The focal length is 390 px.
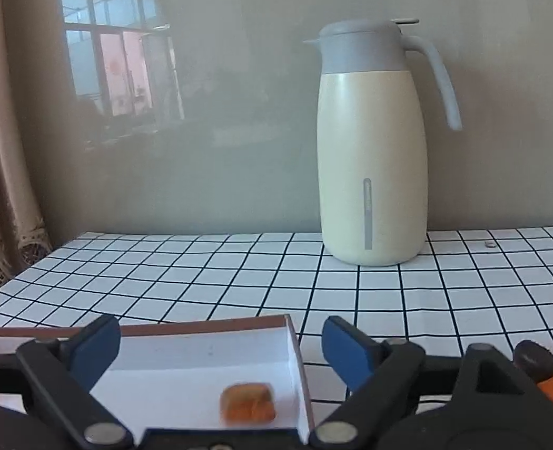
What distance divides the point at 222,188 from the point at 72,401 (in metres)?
0.528

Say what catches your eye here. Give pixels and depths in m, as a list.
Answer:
- blurred brown-orange fruit (249, 402): 0.223 m
- cream jug (371, 155): 0.400 m

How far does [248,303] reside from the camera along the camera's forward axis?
0.396m

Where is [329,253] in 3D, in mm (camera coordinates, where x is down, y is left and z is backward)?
(35, -66, -487)

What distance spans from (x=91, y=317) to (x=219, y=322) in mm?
183

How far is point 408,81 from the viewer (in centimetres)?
39.0

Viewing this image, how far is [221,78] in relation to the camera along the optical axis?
0.526m

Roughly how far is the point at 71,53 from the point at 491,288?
27.39 inches

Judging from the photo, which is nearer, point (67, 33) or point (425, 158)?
point (425, 158)

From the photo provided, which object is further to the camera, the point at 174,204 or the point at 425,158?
the point at 174,204

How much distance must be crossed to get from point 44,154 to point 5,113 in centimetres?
11.4

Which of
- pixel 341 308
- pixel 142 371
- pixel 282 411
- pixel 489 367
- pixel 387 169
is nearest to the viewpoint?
pixel 489 367

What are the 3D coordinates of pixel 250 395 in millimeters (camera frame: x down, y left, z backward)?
(106, 14, -229)

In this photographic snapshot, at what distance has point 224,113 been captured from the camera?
54.2 cm

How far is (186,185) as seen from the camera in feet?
1.935

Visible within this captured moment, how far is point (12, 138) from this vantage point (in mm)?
560

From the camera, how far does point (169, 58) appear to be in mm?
529

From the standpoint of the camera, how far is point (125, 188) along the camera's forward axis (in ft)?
2.011
